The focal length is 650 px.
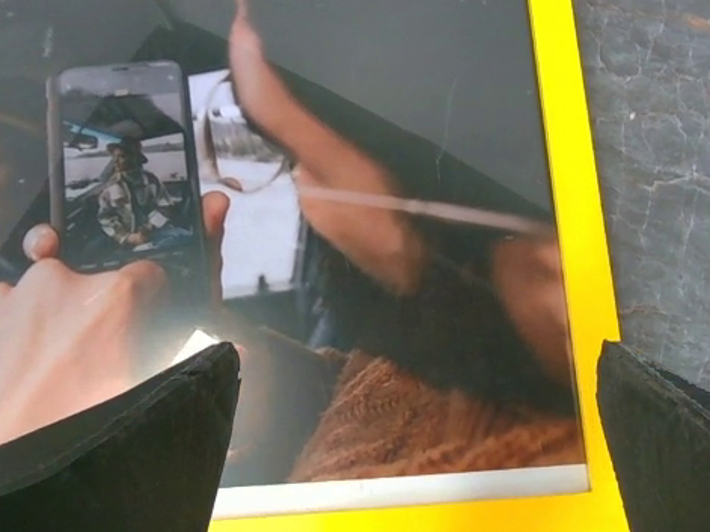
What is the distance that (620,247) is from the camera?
11.88 inches

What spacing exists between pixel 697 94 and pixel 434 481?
232 millimetres

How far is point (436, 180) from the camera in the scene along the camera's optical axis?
309 mm

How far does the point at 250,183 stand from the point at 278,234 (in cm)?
2.9

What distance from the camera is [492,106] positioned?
0.315 m

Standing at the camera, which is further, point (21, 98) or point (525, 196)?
point (21, 98)

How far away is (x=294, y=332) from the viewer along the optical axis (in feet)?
0.979

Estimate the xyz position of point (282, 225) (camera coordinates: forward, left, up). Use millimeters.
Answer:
(312, 33, 19)

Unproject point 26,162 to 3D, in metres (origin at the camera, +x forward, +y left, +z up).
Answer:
(0.333, 0.158, 0.050)

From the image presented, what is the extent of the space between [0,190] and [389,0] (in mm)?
212

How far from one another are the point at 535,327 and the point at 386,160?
10.6 centimetres

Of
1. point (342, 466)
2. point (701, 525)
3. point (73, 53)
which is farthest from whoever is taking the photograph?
point (73, 53)

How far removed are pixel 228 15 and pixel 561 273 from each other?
0.212 meters

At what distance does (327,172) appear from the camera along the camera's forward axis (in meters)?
0.316

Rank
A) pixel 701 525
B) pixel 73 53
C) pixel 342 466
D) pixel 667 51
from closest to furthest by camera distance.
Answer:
pixel 701 525 < pixel 342 466 < pixel 667 51 < pixel 73 53

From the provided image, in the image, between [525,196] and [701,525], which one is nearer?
[701,525]

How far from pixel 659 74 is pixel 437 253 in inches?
5.93

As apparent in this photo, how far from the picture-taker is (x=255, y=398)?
0.293 m

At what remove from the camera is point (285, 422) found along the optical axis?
0.947 ft

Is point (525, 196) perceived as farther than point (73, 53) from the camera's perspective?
No

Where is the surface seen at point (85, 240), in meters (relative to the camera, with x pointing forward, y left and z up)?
(0.320, 0.126, 0.012)

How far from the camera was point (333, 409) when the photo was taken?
288 mm

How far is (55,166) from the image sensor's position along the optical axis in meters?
0.331
